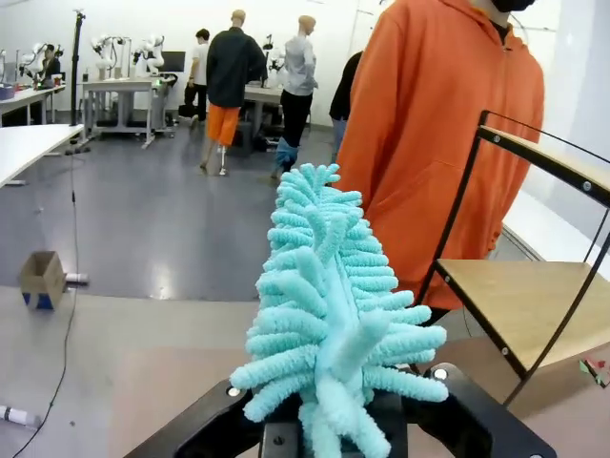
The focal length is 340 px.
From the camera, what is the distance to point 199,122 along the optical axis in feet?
16.645

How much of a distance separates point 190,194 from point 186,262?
1.032m

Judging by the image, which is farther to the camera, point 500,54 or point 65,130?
point 65,130

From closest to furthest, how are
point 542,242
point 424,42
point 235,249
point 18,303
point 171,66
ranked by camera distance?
point 424,42 < point 542,242 < point 18,303 < point 235,249 < point 171,66

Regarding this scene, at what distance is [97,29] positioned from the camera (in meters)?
3.586

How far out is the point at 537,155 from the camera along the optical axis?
0.881ft

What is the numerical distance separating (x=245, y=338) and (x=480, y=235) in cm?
121.4

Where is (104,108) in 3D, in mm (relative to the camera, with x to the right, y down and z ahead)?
(-3033, -2015, 4111)

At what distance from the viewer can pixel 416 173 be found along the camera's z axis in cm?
64.5

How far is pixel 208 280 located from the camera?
1.931 metres

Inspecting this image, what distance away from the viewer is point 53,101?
4.266 meters

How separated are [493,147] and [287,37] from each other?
4.852 meters

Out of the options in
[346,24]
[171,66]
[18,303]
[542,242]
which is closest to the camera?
[542,242]

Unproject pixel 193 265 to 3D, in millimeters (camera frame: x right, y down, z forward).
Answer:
(-725, 118, 2022)

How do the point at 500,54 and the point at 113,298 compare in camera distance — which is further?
the point at 113,298

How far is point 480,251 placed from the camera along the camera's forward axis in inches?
28.45

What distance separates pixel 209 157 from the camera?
3.308 meters

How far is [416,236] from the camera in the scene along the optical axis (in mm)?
683

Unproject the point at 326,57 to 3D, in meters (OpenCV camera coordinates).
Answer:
(0.221, -2.929, 4.802)

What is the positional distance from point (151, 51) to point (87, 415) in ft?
13.610

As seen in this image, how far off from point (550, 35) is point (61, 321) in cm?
481.7

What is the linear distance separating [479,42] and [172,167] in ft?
10.952
